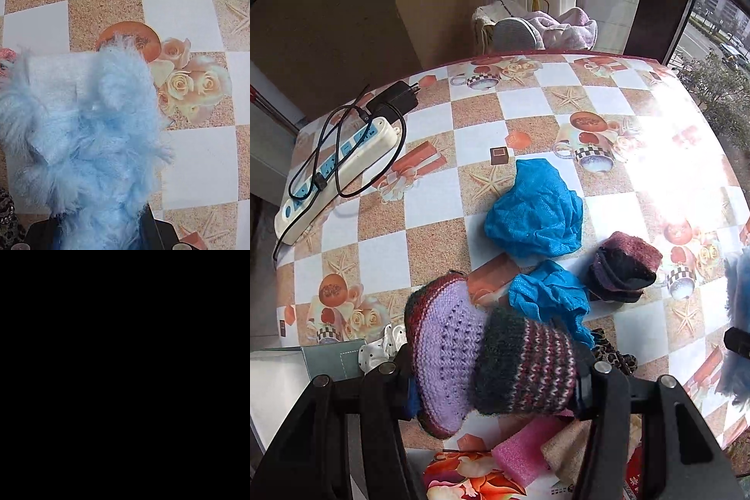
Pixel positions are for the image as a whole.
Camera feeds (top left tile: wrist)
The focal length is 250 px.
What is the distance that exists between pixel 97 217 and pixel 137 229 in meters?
0.018

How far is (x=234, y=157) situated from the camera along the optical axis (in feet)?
0.643

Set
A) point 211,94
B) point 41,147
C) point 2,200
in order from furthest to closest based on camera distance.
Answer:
point 211,94 → point 2,200 → point 41,147

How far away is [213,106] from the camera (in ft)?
0.654

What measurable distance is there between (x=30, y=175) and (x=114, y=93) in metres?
0.040

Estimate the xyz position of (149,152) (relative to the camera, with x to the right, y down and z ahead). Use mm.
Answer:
(9, 10, 92)

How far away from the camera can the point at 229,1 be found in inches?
8.00

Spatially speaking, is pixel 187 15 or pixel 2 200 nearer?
pixel 2 200

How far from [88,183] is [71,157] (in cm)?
1.1

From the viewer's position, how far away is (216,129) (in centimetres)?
19.8

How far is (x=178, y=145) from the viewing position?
0.653 ft

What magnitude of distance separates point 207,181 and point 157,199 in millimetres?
44

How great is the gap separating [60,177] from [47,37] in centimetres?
16.6

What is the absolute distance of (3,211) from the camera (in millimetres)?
176

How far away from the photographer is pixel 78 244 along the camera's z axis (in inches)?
3.36

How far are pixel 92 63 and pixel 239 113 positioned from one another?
155 mm

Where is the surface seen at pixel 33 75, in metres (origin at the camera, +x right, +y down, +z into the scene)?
(-0.031, -0.017, 0.082)

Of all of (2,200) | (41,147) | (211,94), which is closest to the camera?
(41,147)

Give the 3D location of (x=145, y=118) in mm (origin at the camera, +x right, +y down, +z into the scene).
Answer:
(7, -2, 91)

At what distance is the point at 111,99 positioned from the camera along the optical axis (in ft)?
0.274

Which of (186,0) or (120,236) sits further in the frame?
(186,0)

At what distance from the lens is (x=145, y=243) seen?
8.5 centimetres
